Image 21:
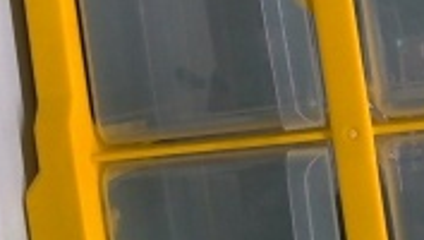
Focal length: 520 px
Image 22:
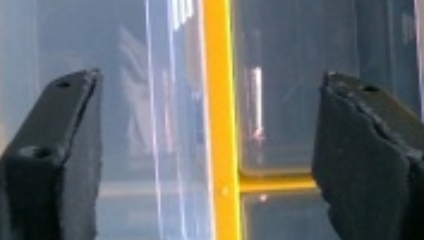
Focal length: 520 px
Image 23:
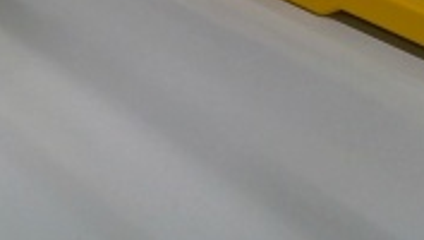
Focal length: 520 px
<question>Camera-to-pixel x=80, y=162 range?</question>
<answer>Depth: 178 millimetres.</answer>
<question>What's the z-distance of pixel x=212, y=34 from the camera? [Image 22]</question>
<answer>Depth: 202 millimetres.</answer>
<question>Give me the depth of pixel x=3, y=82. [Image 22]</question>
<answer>Around 197 millimetres.</answer>
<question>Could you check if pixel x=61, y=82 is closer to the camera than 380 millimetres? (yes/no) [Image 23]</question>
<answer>Yes.</answer>
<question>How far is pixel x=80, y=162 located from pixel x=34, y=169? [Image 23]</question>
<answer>It comes to 15 millimetres.</answer>
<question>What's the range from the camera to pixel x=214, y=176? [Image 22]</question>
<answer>Depth: 208 millimetres.</answer>
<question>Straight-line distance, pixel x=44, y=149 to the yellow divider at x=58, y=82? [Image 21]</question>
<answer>Around 24 millimetres, point to point.</answer>
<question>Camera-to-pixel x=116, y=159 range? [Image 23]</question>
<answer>Looks like 182 millimetres.</answer>
